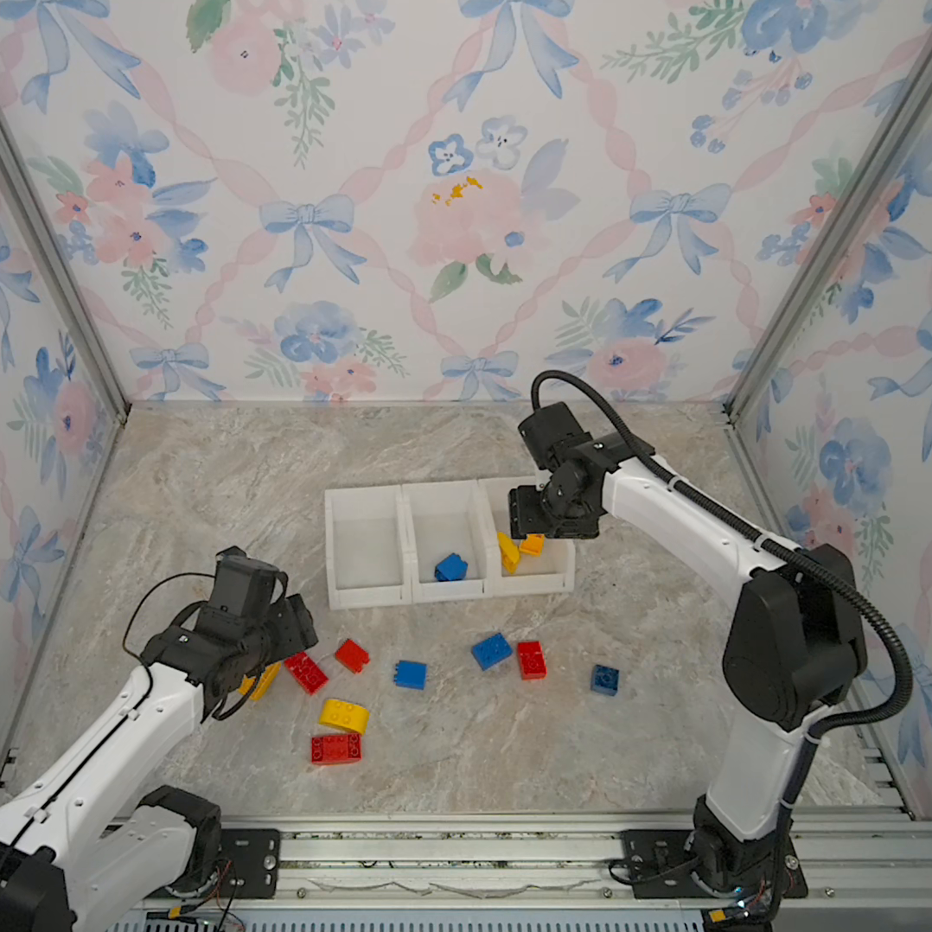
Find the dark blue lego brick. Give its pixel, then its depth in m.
(605, 680), 0.879 m
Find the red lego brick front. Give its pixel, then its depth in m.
(328, 748), 0.825 m
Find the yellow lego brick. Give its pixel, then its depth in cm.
(354, 717), 85.5 cm
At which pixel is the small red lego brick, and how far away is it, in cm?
(353, 655), 91.8 cm
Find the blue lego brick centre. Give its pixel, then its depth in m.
(407, 674), 0.908 m
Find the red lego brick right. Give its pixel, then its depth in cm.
(533, 667), 89.7 cm
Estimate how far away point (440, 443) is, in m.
1.181
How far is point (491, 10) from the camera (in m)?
0.786
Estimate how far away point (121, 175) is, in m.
0.926
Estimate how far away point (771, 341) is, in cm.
112.5
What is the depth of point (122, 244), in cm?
100.7
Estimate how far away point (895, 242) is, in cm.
88.7
